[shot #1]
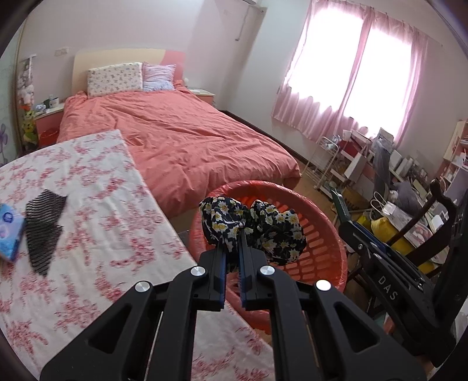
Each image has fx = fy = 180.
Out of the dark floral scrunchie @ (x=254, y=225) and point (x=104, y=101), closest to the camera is the dark floral scrunchie @ (x=254, y=225).
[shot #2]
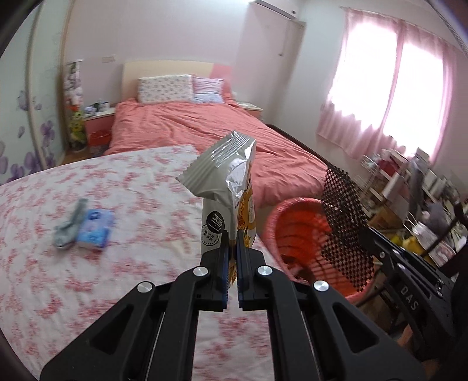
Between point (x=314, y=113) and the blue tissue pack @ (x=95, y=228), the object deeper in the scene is point (x=314, y=113).
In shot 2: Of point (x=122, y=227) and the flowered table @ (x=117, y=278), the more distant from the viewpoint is point (x=122, y=227).
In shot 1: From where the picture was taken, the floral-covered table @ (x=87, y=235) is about 6.6 in away.
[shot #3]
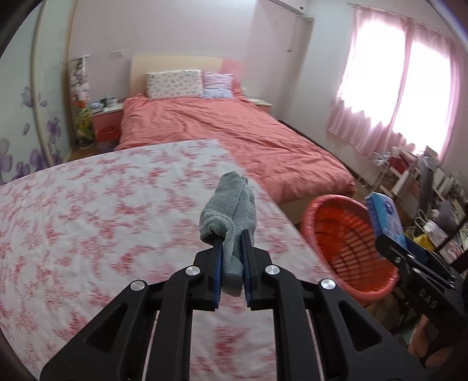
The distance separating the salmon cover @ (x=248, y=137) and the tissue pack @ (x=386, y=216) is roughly 46.0 in.
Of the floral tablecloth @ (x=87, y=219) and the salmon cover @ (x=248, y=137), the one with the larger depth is the salmon cover.
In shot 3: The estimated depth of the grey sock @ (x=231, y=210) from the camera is 5.4 in.
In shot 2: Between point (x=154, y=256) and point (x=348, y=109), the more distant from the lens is point (x=348, y=109).
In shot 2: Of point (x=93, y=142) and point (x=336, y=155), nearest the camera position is point (x=93, y=142).
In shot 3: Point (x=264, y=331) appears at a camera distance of 6.4 in.
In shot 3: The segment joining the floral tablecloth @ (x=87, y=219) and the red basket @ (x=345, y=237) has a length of 24.6 in.
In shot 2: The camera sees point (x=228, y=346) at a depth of 6.1 in.
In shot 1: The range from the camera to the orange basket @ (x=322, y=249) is 13.1 in.
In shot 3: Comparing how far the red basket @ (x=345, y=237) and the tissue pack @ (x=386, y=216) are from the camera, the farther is the red basket.
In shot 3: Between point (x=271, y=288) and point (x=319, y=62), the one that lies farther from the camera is point (x=319, y=62).
